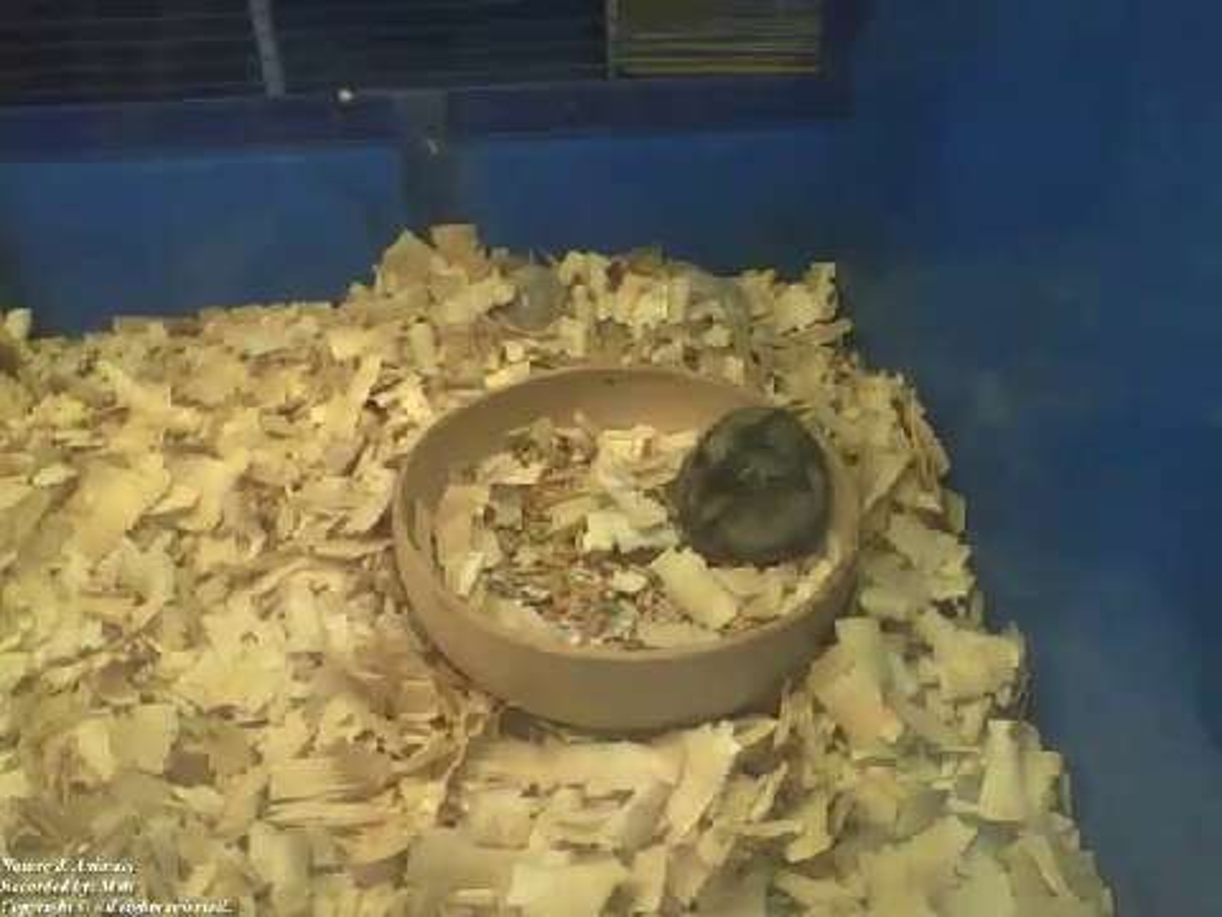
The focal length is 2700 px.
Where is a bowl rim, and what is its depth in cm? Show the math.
Pixel: (632, 655)
Edge pixels: (393, 523), (856, 543)
Apparent size = sqrt((856 - 393)**2 + (543 - 523)**2) = 463 px
Actual size ~ 15.0 cm
Depth = focal length * actual size / apparent size = 2700 * 15.0 / 463 = 87.5 cm
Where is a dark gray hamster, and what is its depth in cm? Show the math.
Pixel: (754, 490)
Edge pixels: (711, 561), (798, 421)
Apparent size = sqrt((798 - 711)**2 + (561 - 421)**2) = 165 px
Actual size ~ 5.3 cm
Depth = focal length * actual size / apparent size = 2700 * 5.3 / 165 = 86.7 cm
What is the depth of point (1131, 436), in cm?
75.5
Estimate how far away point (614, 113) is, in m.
0.966
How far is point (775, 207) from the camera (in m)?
0.994
